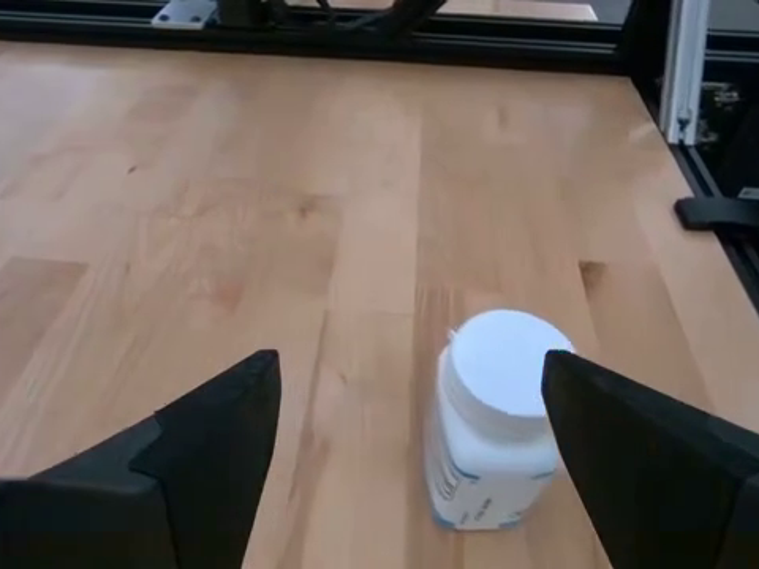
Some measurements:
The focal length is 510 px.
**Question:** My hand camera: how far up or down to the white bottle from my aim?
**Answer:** 0.028 metres down

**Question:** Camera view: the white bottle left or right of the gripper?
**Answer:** right

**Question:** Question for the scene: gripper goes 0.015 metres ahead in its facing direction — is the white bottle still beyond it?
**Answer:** yes

